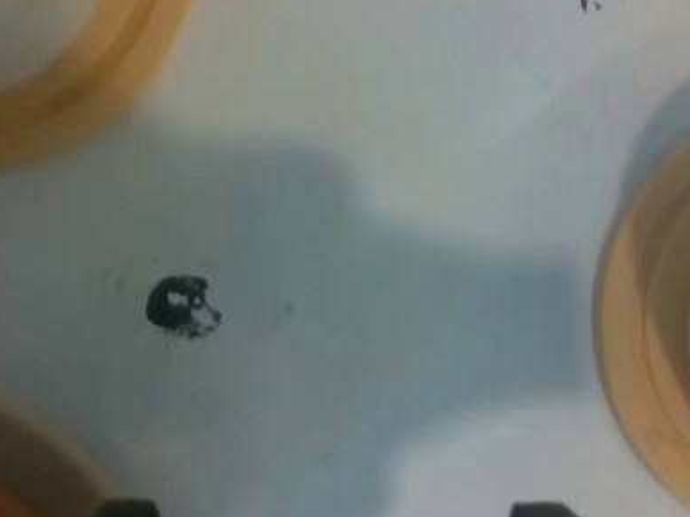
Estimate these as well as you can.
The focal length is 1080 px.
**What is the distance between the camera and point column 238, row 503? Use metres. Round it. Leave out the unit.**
0.17

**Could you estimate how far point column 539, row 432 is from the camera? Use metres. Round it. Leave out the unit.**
0.18

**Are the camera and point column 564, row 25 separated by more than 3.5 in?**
yes

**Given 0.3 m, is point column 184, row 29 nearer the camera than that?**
yes

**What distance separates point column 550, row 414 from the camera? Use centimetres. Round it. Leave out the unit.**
18

